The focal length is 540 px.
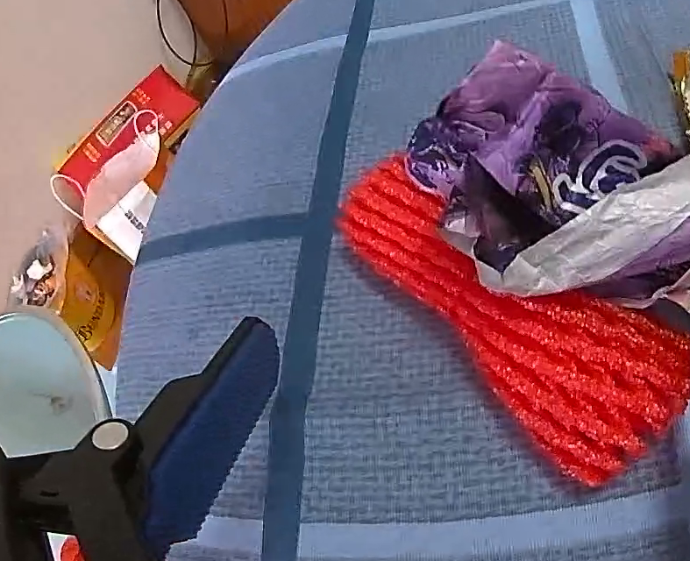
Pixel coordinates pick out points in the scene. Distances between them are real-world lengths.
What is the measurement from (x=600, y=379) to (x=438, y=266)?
0.05m

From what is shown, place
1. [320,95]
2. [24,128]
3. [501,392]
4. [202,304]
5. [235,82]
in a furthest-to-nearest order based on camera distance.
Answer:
1. [24,128]
2. [235,82]
3. [320,95]
4. [202,304]
5. [501,392]

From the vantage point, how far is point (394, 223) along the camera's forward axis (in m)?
0.15

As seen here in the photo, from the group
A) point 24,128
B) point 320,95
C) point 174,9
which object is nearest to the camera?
point 320,95

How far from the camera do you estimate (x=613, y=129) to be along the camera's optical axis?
0.350ft

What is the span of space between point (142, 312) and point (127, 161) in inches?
36.04

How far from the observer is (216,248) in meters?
0.20

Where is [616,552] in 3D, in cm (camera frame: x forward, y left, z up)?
(10.6, -5.8, -6.9)

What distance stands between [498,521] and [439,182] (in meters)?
0.09

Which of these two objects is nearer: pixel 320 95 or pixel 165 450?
pixel 165 450

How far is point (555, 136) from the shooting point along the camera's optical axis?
106 millimetres

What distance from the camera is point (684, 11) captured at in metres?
0.18

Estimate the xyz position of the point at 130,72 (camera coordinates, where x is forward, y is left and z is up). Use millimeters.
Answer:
(1261, 585, 495)

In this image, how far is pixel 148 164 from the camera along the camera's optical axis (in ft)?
3.21

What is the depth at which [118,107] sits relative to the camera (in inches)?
44.59

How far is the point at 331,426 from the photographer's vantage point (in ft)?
0.49

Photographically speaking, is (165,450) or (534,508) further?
(534,508)

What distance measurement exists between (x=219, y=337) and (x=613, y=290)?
124 mm

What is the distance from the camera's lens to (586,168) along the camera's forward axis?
0.11m

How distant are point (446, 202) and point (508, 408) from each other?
0.184 feet

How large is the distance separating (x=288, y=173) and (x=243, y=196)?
21 millimetres

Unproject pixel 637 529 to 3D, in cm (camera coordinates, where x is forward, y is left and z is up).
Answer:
(10.7, -6.4, -6.4)

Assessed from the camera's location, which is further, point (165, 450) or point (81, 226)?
point (81, 226)
